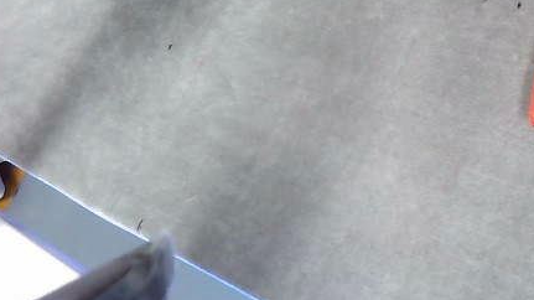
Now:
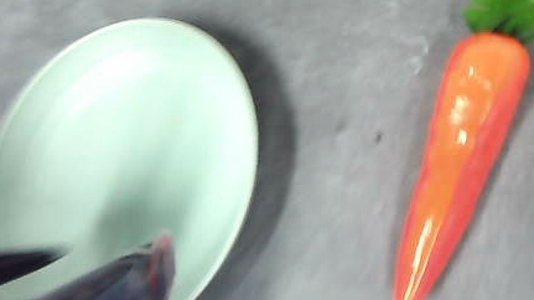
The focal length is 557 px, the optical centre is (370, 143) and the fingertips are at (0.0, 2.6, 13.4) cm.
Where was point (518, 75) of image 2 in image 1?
out of view
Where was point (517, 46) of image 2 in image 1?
out of view
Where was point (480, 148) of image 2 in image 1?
out of view
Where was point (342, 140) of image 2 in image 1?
[487, 7]
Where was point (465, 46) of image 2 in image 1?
out of view
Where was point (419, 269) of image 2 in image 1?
out of view
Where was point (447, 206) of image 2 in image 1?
out of view
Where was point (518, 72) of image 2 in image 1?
out of view
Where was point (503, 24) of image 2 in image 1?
out of view
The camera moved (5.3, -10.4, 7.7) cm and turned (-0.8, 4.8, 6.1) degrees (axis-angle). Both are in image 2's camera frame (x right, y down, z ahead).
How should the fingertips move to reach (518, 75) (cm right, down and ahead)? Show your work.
Match in image 1: out of view, so can't triangulate
Depth ≈ 26.2 cm
Right of the camera = (x - centre x) × depth / focal length = (518 - 370) × 26.2 / 557 = 7.0 cm
Down from the camera = (y - centre y) × depth / focal length = (75 - 143) × 26.2 / 557 = -3.2 cm
From the fingertips = (right, down, depth) - fingertips = (7.0, -3.2, 26.2) - (0.0, 2.6, 13.4) = (7.0, -5.8, 12.8) cm
Would the fingertips close on that exact spot? no
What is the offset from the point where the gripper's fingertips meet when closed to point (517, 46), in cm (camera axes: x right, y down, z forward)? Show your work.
Match in image 1: out of view, so can't triangulate
Depth ≈ 26.1 cm
Right of the camera = (x - centre x) × depth / focal length = (517 - 370) × 26.1 / 557 = 6.9 cm
Down from the camera = (y - centre y) × depth / focal length = (46 - 143) × 26.1 / 557 = -4.5 cm
From the fingertips = (right, down, depth) - fingertips = (6.9, -4.5, 26.1) - (0.0, 2.6, 13.4) = (6.9, -7.1, 12.7) cm
Would the fingertips close on that exact spot? no
